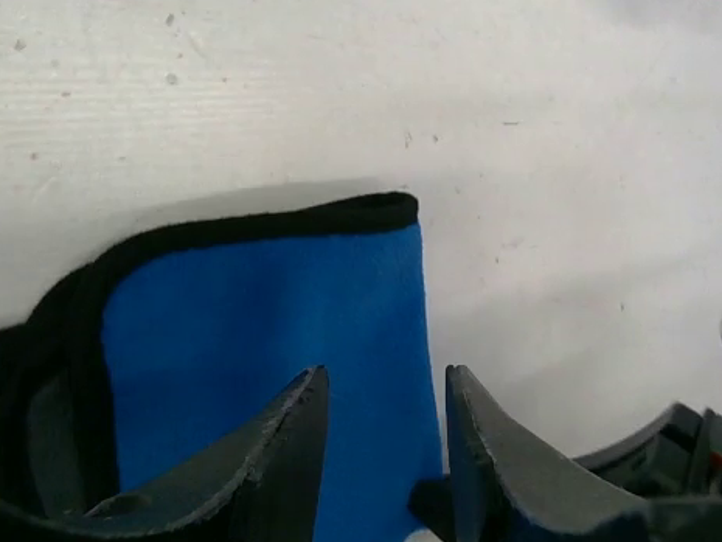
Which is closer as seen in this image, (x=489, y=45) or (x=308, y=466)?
(x=308, y=466)

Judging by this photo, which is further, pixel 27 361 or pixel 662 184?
pixel 662 184

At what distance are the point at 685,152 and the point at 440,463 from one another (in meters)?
0.263

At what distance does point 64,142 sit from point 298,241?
0.254 feet

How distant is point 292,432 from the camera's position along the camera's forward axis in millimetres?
103

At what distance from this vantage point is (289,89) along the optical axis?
22.6cm

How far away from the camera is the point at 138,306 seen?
0.625 feet

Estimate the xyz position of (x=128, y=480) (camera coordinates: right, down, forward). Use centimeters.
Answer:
(-7.1, 6.4, 19.2)

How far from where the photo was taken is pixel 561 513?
0.211 ft

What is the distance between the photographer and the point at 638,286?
1.185ft

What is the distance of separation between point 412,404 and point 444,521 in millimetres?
51

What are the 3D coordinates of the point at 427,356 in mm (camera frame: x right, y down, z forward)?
(29, 37, 262)

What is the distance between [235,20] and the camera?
0.700ft

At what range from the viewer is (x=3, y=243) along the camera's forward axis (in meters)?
0.184

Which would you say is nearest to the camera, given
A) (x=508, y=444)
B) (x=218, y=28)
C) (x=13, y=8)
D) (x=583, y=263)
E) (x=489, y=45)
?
(x=508, y=444)

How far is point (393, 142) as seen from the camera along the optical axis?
0.253 m

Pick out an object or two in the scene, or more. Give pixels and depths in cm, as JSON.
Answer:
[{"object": "blue towel", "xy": [272, 316], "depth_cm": 21.7}]

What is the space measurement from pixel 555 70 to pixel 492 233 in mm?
93
